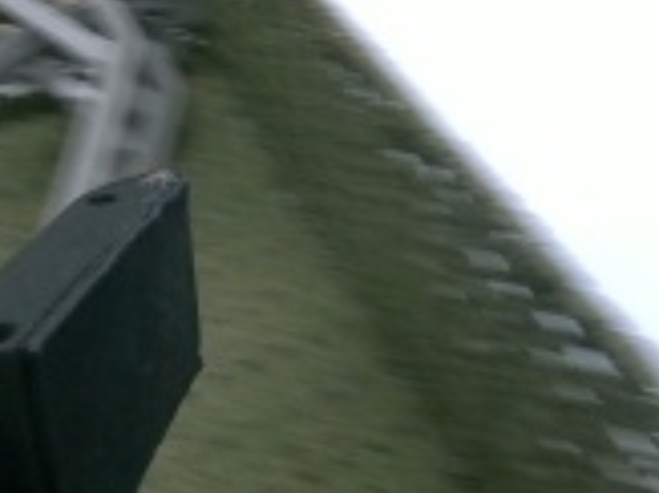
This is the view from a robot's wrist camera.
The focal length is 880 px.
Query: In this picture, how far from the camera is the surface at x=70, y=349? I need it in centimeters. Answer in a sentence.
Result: In camera coordinates, the surface at x=70, y=349 has a depth of 7.4 cm.
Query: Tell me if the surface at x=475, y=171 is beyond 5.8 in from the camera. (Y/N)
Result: Y
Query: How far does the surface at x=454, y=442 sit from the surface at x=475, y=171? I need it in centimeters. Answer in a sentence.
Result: The distance from the surface at x=475, y=171 to the surface at x=454, y=442 is 10.9 cm.
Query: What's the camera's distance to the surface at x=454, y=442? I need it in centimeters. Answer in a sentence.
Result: Relative to the camera, the surface at x=454, y=442 sits at a depth of 27.7 cm.
